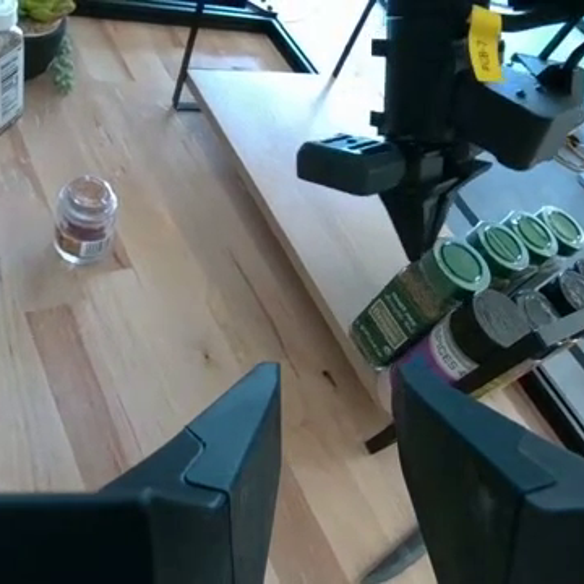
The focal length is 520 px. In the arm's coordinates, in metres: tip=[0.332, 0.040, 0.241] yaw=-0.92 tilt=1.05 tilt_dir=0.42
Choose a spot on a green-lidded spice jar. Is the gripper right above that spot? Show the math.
Green-lidded spice jar: pixel (440, 281)
Where the gripper would land: (142, 574)
Gap right in the image ≈ 0.137 m
Gap up in the image ≈ 0.156 m
Image right, in the arm's axes = (cos(yaw), sin(yaw)) = (cos(-0.92), sin(-0.92)) = (0.606, -0.796)
Image up, in the arm's axes = (-sin(yaw), cos(yaw)) = (0.796, 0.606)
Move = gap right × image right + gap up × image up = 0.137 × (0.606, -0.796) + 0.156 × (0.796, 0.606) = (0.207, -0.015) m
New position = tip + move = (0.332, 0.040) + (0.207, -0.015) = (0.539, 0.025) m
Distance to move = √(0.207² + (-0.015)²) = 0.208 m
Lined up (within 0.02 m)? 0.208 ≥ 0.02, so no
